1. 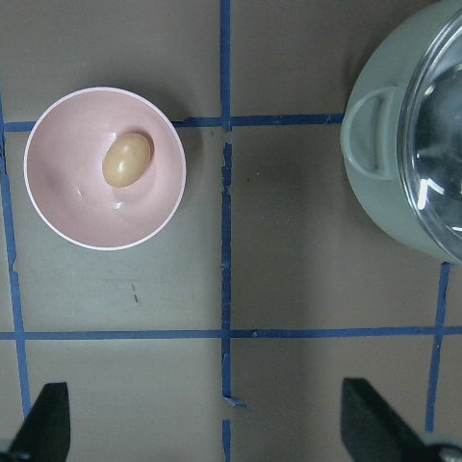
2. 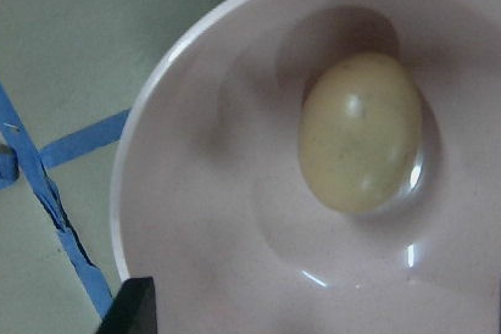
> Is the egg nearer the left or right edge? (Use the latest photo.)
right
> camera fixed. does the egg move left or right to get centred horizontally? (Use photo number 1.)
right
